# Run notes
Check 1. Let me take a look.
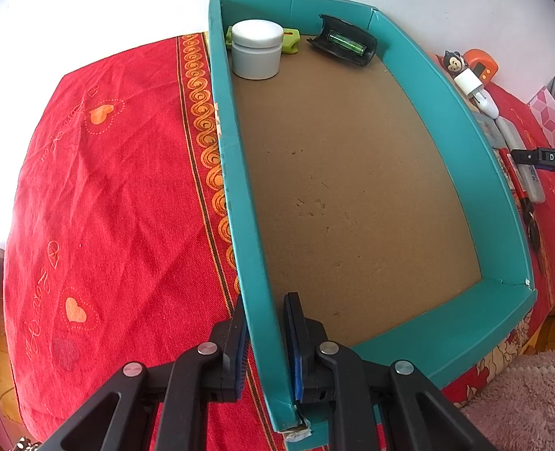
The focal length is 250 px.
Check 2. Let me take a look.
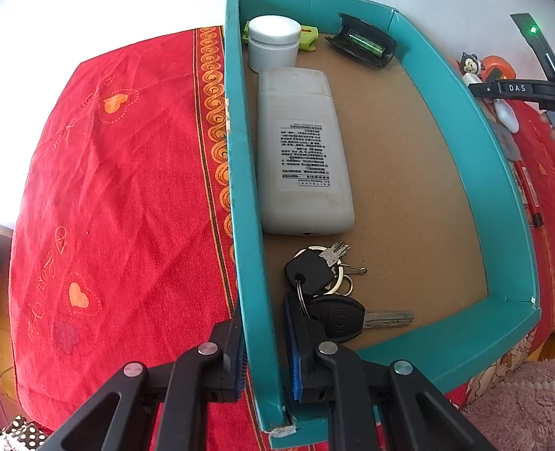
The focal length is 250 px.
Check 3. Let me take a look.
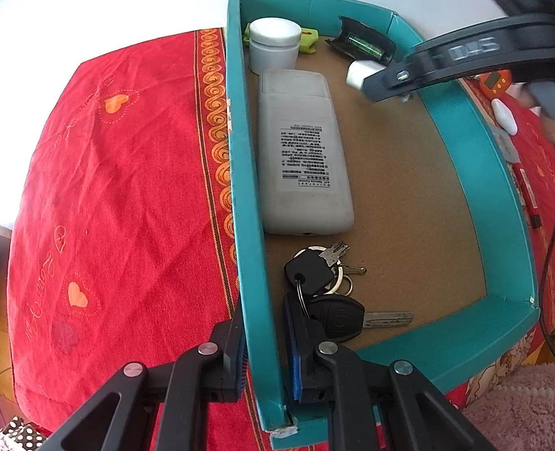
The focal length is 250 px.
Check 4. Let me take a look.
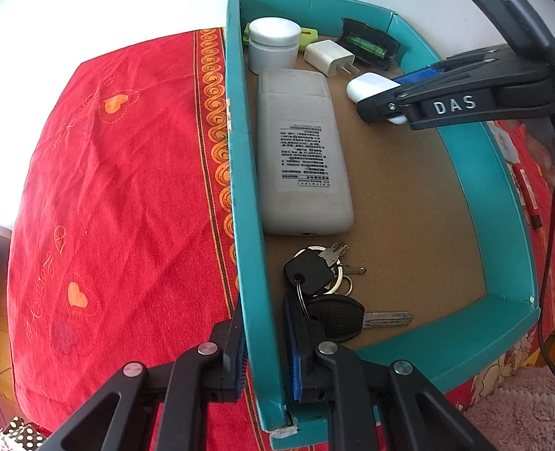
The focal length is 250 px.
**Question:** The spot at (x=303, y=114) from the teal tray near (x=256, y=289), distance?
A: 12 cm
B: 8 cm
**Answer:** A

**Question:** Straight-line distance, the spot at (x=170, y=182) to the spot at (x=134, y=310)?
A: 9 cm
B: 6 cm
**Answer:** A

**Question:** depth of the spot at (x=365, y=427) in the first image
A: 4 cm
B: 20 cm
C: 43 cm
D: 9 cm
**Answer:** A

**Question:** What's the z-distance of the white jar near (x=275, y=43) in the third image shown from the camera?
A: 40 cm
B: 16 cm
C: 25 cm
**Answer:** B

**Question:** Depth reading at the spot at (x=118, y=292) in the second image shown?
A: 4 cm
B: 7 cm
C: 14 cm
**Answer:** C

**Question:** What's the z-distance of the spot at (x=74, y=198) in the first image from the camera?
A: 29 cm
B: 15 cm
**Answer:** B

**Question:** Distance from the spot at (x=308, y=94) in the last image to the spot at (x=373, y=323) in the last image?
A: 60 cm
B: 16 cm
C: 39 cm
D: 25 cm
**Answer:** B

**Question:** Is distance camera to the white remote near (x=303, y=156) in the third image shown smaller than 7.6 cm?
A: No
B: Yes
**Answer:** A

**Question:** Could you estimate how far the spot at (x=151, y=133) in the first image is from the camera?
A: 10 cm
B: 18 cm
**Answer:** B

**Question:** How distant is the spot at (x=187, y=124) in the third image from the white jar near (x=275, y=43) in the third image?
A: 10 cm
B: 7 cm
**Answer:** A

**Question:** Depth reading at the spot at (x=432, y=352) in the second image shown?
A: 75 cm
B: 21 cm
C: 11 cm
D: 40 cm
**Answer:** C

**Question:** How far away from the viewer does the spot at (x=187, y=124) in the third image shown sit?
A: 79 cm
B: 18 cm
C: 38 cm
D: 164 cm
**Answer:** B

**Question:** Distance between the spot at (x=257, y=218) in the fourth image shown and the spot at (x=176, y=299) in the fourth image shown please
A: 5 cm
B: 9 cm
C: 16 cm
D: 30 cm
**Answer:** B

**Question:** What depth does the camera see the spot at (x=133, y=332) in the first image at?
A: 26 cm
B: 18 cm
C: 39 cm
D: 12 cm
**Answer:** D

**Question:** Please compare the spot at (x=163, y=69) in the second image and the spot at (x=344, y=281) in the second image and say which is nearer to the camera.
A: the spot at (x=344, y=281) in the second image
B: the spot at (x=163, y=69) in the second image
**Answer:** A

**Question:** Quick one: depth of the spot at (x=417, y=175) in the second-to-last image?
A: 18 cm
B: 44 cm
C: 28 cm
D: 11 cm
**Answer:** A

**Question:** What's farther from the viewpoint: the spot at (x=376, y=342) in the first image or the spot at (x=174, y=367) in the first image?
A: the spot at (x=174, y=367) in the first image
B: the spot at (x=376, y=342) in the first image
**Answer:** B

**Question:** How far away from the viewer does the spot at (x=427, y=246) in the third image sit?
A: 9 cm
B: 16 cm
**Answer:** B

